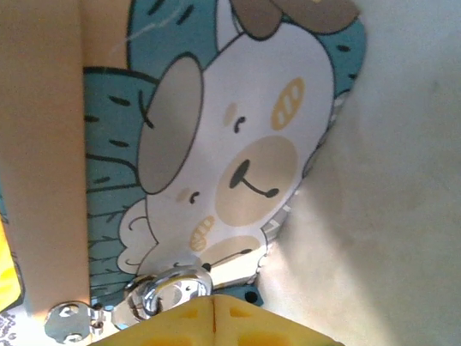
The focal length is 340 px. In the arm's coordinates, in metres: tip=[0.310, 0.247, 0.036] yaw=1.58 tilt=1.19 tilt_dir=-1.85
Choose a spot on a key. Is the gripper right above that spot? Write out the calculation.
Key: pixel (166, 288)
Spot straight below the gripper: (291, 293)
Gap right in the image ≈ -0.008 m
Gap up in the image ≈ 0.005 m
Image right, in the arm's axes = (cos(yaw), sin(yaw)) = (cos(1.58), sin(1.58)) = (-0.009, 1.000)
Image up, in the arm's axes = (-sin(yaw), cos(yaw)) = (-1.000, -0.009)
Move = gap right · image right + gap up · image up = -0.008 · (-0.009, 1.000) + 0.005 · (-1.000, -0.009) = (-0.005, -0.008) m
New position = tip + move = (0.310, 0.247) + (-0.005, -0.008) = (0.305, 0.239) m
Distance to move = √((-0.005)² + (-0.008)²) = 0.009 m
Lined up (within 0.02 m)? 0.009 < 0.02, so yes
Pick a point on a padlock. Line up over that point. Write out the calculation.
Padlock: pixel (69, 323)
Spot straight below the gripper: (291, 293)
Gap right in the image ≈ -0.014 m
Gap up in the image ≈ -0.003 m
Image right, in the arm's axes = (cos(yaw), sin(yaw)) = (cos(1.58), sin(1.58)) = (-0.009, 1.000)
Image up, in the arm's axes = (-sin(yaw), cos(yaw)) = (-1.000, -0.009)
Move = gap right · image right + gap up · image up = -0.014 · (-0.009, 1.000) + (-0.003) · (-1.000, -0.009) = (0.003, -0.014) m
New position = tip + move = (0.310, 0.247) + (0.003, -0.014) = (0.313, 0.233) m
Distance to move = √(0.003² + (-0.014)²) = 0.014 m
Lined up to begin with (within 0.02 m)? 0.014 < 0.02, so yes
